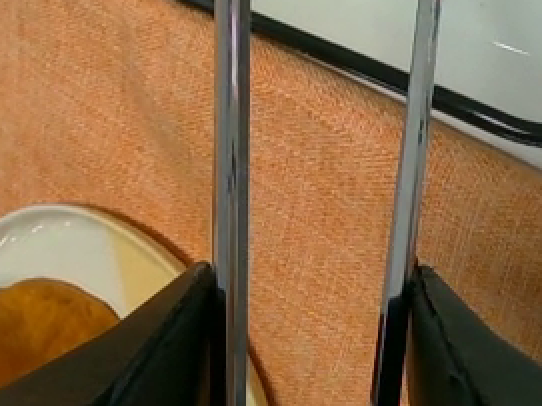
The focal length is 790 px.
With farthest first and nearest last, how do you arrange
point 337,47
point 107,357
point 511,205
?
point 337,47
point 511,205
point 107,357

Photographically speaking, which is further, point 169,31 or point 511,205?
point 169,31

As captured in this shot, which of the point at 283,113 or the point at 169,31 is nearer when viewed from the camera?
the point at 283,113

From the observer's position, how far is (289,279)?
0.29m

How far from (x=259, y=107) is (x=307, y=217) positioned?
0.136 feet

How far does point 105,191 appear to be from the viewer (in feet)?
1.11

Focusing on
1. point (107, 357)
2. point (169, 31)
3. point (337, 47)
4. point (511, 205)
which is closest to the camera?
point (107, 357)

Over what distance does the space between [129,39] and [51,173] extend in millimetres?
82

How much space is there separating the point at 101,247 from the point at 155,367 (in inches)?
9.82

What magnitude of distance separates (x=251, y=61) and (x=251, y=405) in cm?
13.0

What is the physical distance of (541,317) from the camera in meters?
0.23

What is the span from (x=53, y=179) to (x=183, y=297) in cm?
24.9

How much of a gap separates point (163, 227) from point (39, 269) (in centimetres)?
7.9

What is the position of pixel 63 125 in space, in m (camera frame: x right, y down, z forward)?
(-0.089, -0.034, 0.346)

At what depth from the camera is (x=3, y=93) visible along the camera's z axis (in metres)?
0.37

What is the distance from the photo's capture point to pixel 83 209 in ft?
1.10

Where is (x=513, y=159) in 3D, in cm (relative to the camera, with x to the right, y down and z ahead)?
(7.2, -1.3, 22.8)

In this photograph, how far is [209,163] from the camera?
0.29m

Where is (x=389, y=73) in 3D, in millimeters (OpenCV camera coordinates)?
(38, -41, 246)

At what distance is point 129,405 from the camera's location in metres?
0.09

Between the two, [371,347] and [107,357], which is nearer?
[107,357]

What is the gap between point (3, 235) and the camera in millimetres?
376

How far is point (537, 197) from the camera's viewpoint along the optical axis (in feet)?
0.71
